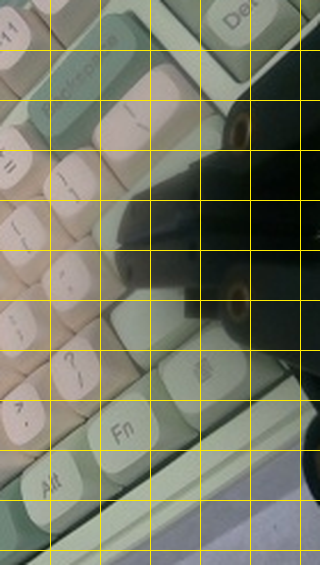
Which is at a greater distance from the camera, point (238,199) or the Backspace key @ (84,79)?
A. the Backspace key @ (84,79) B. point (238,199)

A

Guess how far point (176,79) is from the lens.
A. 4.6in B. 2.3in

A

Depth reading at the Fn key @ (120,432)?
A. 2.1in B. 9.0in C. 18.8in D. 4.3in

D

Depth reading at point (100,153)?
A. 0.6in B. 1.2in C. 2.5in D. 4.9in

D

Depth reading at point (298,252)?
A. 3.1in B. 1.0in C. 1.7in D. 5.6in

A

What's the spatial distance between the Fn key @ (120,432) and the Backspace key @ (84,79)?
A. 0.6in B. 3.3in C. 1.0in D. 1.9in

B

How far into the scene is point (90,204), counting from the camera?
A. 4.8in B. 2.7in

A

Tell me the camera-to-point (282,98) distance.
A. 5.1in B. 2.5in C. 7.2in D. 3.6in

B

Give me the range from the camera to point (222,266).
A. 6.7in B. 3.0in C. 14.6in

B

